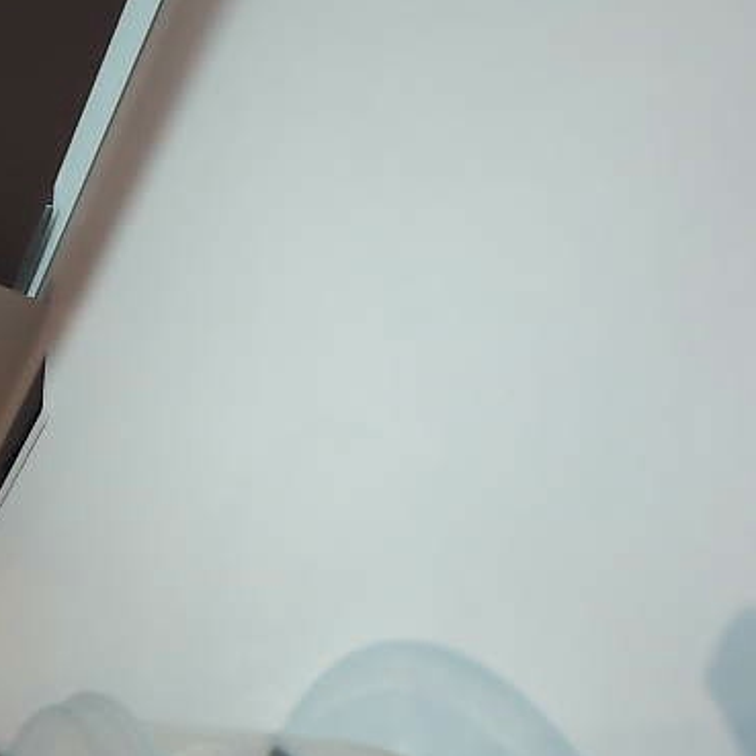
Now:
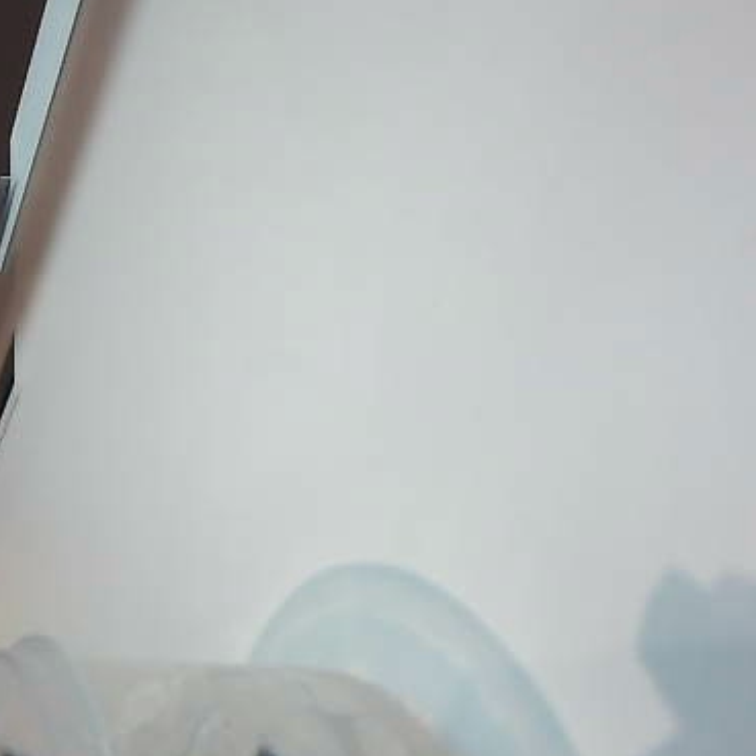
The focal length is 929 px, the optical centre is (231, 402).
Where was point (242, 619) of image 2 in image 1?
[279, 680]
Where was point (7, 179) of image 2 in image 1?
[50, 208]
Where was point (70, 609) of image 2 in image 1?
[88, 645]
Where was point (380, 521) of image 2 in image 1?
[436, 600]
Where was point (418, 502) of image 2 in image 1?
[480, 588]
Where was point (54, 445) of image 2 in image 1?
[81, 478]
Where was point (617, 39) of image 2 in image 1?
[716, 166]
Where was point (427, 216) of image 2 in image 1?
[504, 307]
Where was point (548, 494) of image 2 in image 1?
[621, 598]
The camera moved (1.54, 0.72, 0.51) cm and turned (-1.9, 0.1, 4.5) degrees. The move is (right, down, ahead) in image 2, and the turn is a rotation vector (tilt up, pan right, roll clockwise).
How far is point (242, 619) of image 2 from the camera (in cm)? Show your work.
In image 1: (279, 680)
Lens distortion: small
Without the rotation = (279, 680) rotated by (1.9, -0.1, -4.5) degrees = (297, 642)
Shift in x = 297 - 242 = 55 px
Pixels from centre = 297 - 231 = 66 px
Depth = (focal length * move right - pixels from centre * move ahead) / shift = (929 * 1.54 - 66 * 0.51) / 55 = (1430.66 - 33.66) / 55 = 1397 / 55 = 25.4 cm
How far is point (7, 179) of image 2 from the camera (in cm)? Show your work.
In image 1: (50, 208)
Lens distortion: small
Without the rotation = (50, 208) rotated by (1.9, -0.1, -4.5) degrees = (31, 191)
Shift in x = 31 - 7 = 24 px
Pixels from centre = 31 - 231 = -200 px
Depth = (focal length * move right - pixels from centre * move ahead) / shift = (929 * 1.54 - (-200) * 0.51) / 24 = (1430.66 - (-102)) / 24 = 1532.66 / 24 = 63.9 cm
